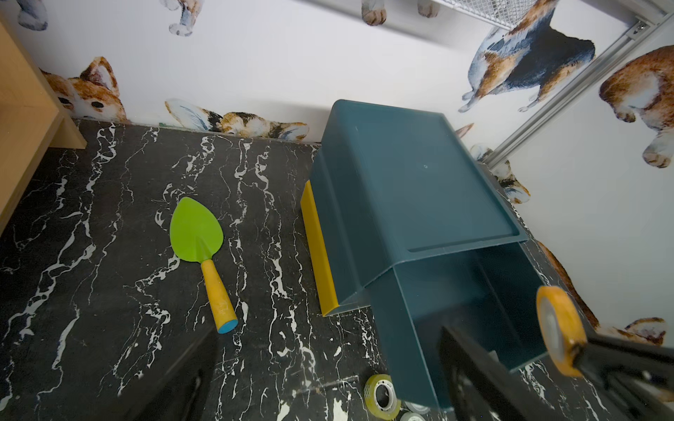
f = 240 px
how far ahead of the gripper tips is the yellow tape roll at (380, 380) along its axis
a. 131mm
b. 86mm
a. 131mm
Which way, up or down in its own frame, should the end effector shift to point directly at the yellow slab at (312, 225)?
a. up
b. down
b. down
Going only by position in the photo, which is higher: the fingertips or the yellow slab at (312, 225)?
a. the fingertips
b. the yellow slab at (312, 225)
b. the yellow slab at (312, 225)
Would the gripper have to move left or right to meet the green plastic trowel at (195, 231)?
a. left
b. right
a. left
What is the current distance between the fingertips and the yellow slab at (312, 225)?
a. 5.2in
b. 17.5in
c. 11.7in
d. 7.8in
c. 11.7in
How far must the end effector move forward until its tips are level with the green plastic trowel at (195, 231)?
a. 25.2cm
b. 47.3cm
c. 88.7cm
a. 25.2cm
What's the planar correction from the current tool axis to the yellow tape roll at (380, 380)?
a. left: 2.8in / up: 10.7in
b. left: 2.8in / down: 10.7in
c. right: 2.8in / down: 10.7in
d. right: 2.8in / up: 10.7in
c. right: 2.8in / down: 10.7in
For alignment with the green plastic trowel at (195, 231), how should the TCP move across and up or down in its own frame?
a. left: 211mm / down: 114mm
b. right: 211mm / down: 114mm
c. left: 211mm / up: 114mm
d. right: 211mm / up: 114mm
a. left: 211mm / down: 114mm
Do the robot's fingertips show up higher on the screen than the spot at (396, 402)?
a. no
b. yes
b. yes
